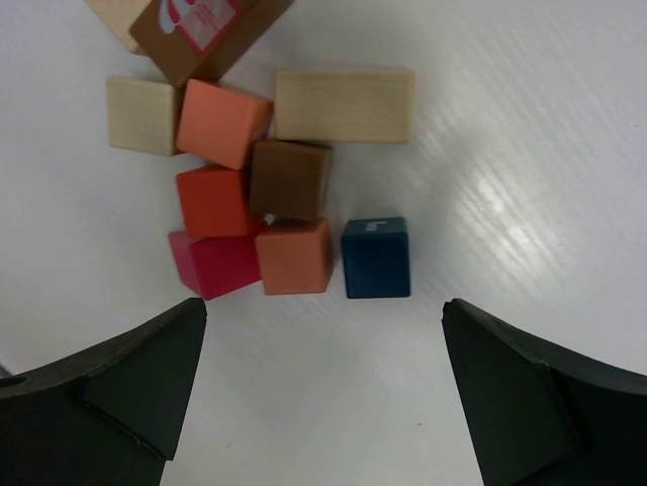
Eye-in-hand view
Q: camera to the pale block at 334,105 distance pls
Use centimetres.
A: Roughly 16.9cm
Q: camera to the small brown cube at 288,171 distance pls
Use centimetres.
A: Roughly 16.6cm
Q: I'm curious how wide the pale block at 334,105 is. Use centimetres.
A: Roughly 2.9cm
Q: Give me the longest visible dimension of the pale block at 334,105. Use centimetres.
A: Roughly 5.9cm
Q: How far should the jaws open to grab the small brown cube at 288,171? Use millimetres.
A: Roughly 32mm
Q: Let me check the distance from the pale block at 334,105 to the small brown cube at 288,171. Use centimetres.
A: Roughly 3.4cm
